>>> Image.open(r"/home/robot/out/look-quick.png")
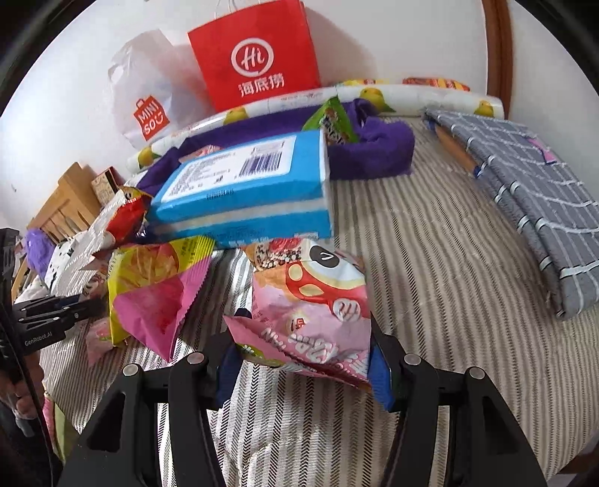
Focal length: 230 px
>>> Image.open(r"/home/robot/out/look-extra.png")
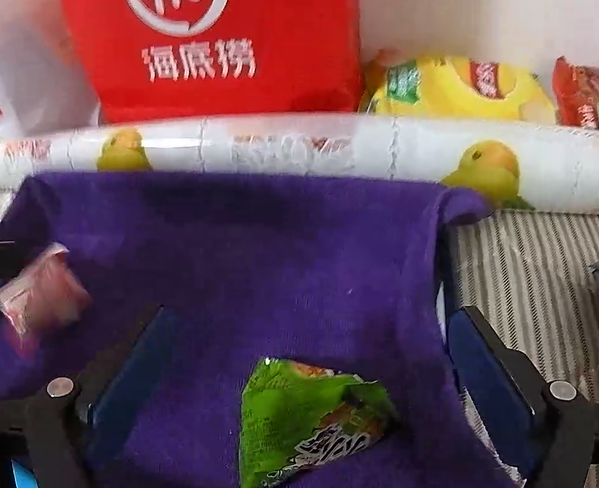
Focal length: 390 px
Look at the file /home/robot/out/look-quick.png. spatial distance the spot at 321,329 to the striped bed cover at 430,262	10.2 centimeters
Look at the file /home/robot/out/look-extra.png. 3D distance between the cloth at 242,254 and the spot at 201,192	5.2 centimeters
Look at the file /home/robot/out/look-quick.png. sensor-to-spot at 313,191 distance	14.1 centimeters
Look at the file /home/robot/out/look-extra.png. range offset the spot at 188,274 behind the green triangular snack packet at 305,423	11.4 centimeters
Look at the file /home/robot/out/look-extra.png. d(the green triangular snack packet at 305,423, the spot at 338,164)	15.2 centimeters
